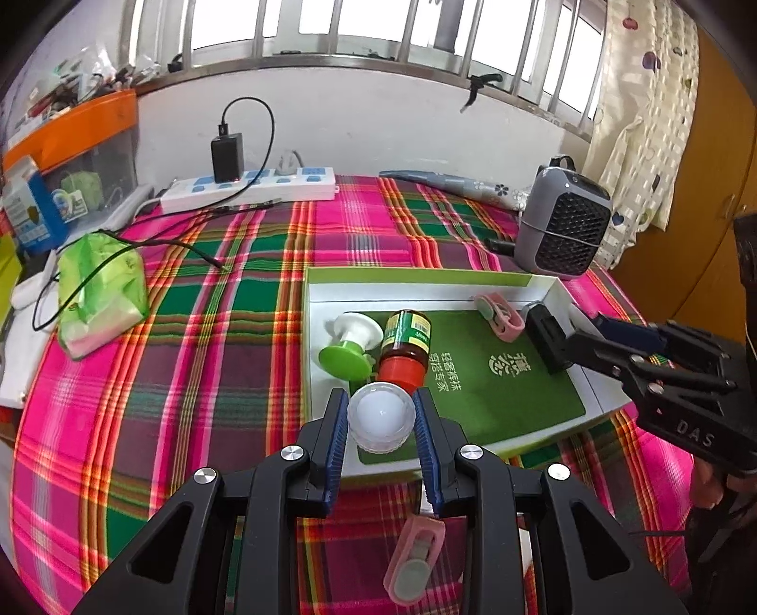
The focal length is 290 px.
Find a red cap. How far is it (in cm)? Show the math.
Position in the image: (406, 372)
Edge pixels: (380, 363), (423, 381)
Size in the image = sqrt((423 - 380)^2 + (381 - 363)^2) = 47 px
Actual size ≈ 2.7 cm
Depth = focal length * actual size / size in the image = 290 * 2.7 / 47 = 16.7 cm
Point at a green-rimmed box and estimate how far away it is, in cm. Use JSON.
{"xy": [495, 387], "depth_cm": 19.5}
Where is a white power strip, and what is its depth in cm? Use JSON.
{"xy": [311, 182], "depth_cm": 34.6}
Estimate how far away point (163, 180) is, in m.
0.423
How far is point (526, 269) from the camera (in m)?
0.304
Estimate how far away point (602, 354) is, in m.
0.122
